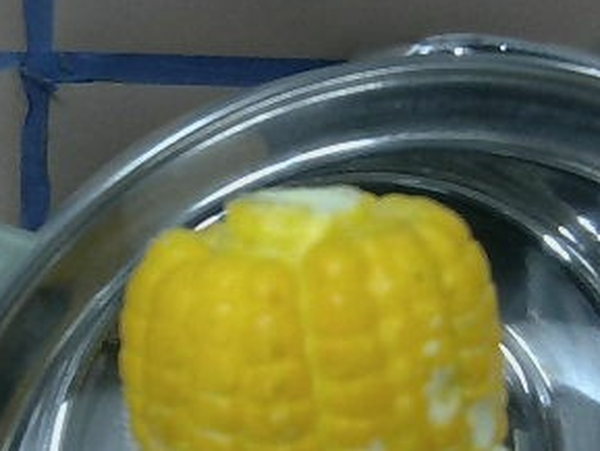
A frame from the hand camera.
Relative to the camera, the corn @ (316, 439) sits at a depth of 0.12 m.
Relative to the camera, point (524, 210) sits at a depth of 0.29 m.
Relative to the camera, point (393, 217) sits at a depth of 0.13 m.
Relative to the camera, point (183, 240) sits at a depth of 0.13 m.
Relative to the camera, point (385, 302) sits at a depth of 0.12 m.
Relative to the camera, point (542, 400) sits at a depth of 0.32 m.
